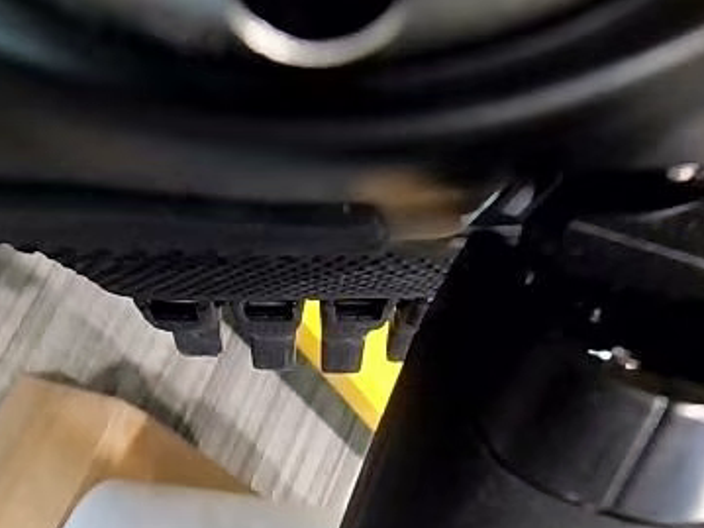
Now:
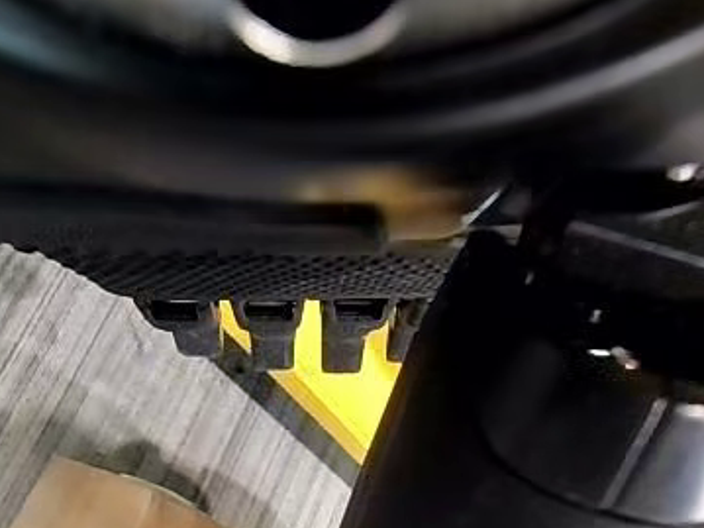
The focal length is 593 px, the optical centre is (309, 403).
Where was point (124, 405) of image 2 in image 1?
[96, 325]
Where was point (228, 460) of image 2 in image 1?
[210, 396]
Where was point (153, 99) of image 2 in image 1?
on the gripper
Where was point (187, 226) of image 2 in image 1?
on the gripper
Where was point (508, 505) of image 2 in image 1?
on the gripper
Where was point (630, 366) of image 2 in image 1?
on the gripper
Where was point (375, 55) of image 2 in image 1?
on the gripper
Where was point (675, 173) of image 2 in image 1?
on the gripper
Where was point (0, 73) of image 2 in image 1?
on the gripper
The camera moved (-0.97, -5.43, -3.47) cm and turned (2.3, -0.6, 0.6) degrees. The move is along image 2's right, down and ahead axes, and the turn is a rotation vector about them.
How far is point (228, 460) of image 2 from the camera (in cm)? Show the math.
In image 1: (210, 396)
Lens distortion: small
Without the rotation = (210, 396) rotated by (-2.3, 0.6, -0.6) degrees = (216, 421)
Parallax in y = 421 − 460 = -39 px
Pixels from centre = 421 − 403 = 18 px
Depth = (focal length × move down − pixels from centre × move ahead) ÷ parallax = (593 × (-5.43) − 18 × (-3.47)) ÷ (-39) = (-3219.99 − (-62.46)) ÷ (-39) = -3157.53 ÷ (-39) = 81.0 cm
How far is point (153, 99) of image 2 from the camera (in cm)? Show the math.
In image 1: it moves with the camera, so can't triangulate
Depth by eye ≈ 4.8 cm
